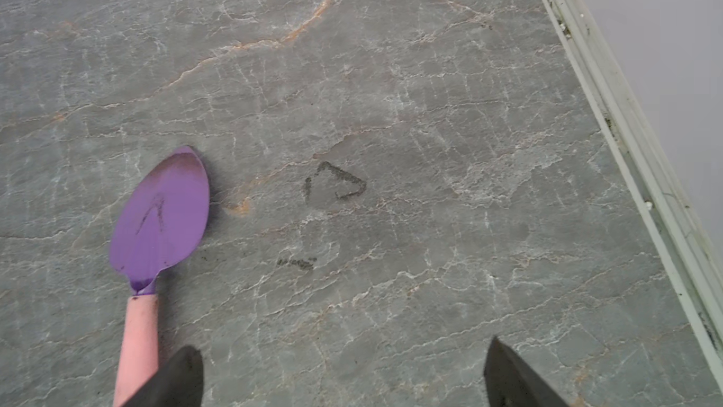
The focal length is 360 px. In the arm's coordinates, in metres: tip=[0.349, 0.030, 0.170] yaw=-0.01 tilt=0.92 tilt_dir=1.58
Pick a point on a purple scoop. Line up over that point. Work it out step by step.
Purple scoop: at (160, 220)
Where the gripper would land: (346, 355)
Gap right in the picture ≈ -0.126 m
Gap up in the picture ≈ 0.077 m
Picture right, in the arm's axes = (cos(yaw), sin(yaw)) = (cos(-0.01), sin(-0.01)) = (1.000, -0.010)
Picture up, in the arm's axes = (-sin(yaw), cos(yaw)) = (0.010, 1.000)
Move = gap right × picture right + gap up × picture up = -0.126 × (1.000, -0.010) + 0.077 × (0.010, 1.000) = (-0.125, 0.078) m
Goal = tip + move = (0.349, 0.030) + (-0.125, 0.078) = (0.224, 0.108) m
Length of the move = √((-0.125)² + 0.078²) = 0.147 m
Lined up before the move (within 0.02 m)? 0.147 ≥ 0.02, so no
